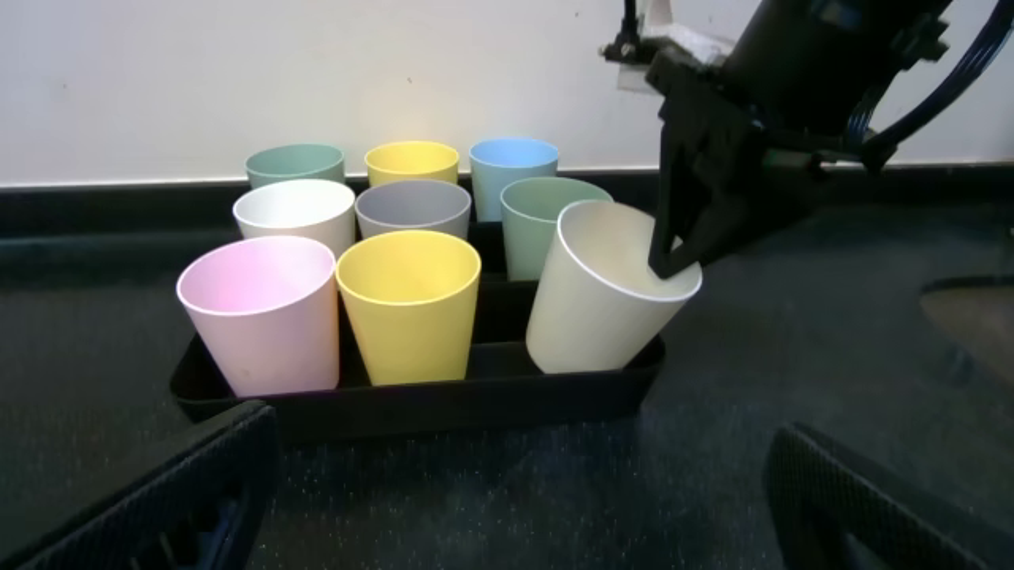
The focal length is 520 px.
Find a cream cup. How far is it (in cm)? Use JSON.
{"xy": [594, 309], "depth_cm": 25.2}
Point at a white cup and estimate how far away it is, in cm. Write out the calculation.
Location: (293, 206)
Endpoints: (238, 198), (355, 223)
Size in pixels = √((355 - 238)² + (223 - 198)²) = 120 px
Physical size ≈ 8.5 cm
Depth = focal length · physical size / size in pixels = 520 · 8.5 / 120 = 36.8 cm
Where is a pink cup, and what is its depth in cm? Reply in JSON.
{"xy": [260, 317], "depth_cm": 23.8}
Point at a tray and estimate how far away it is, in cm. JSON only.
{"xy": [411, 402], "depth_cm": 27.5}
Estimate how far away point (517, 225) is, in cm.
34.7
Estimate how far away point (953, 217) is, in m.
0.583
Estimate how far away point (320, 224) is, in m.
0.320
